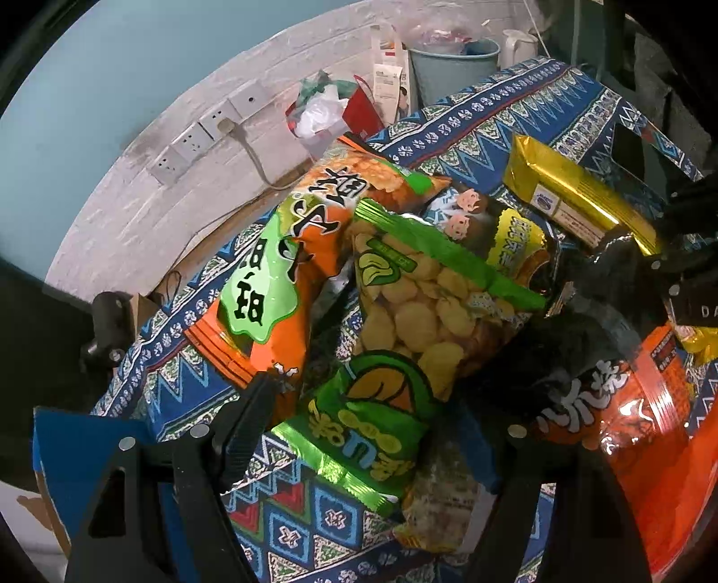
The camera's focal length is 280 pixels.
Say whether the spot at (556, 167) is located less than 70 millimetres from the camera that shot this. no
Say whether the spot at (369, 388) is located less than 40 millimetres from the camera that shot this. no
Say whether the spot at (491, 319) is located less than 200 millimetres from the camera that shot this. yes
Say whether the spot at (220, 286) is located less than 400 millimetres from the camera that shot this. yes
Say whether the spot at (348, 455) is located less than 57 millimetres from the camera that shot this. no
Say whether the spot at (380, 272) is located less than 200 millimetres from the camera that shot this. yes
